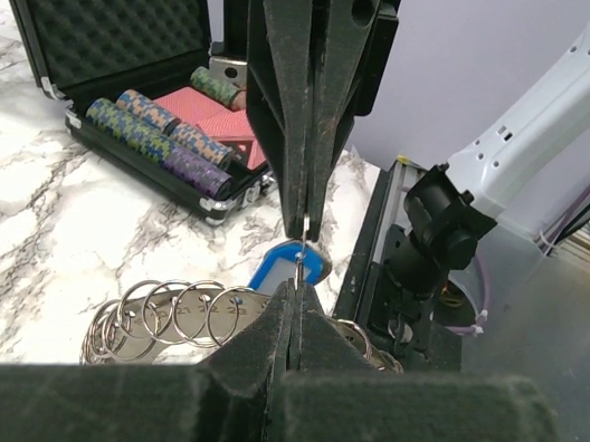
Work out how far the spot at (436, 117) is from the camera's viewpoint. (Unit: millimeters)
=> Somewhere near 710 millimetres.
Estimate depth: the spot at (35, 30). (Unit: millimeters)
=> Estimated at 439 millimetres.
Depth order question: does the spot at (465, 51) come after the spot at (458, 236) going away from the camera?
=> Yes
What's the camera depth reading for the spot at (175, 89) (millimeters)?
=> That's 617 millimetres.
